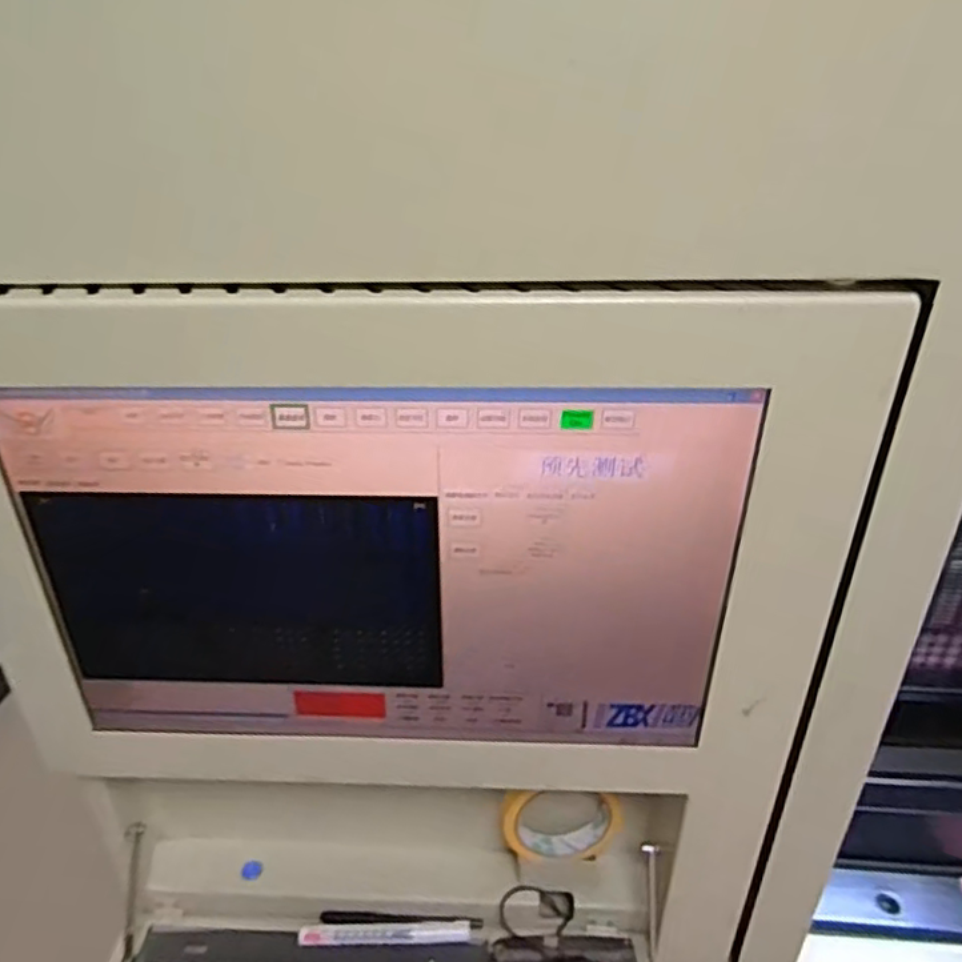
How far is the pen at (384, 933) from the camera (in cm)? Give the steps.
Opposite edges: (296, 936), (472, 932)
True size across the view ≈ 14.6 cm
Apparent size = √((472 − 296)² + (936 − 932)²) = 176 px
Focal length ≈ 750 px
Distance from the camera = focal length × true size ÷ apparent size = 750 × 14.6 ÷ 176 = 62.2 cm
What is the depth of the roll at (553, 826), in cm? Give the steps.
Opposite edges: (499, 824), (620, 824)
True size across the view ≈ 10.0 cm
Apparent size = 620 − 499 = 121 px
Distance from the camera = focal length × true size ÷ apparent size = 750 × 10.0 ÷ 121 = 62.0 cm
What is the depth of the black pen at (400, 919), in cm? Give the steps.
Opposite edges: (320, 916), (482, 921)
True size across the view ≈ 13.8 cm
Apparent size = √((482 − 320)² + (921 − 916)²) = 162 px
Distance from the camera = focal length × true size ÷ apparent size = 750 × 13.8 ÷ 162 = 63.9 cm
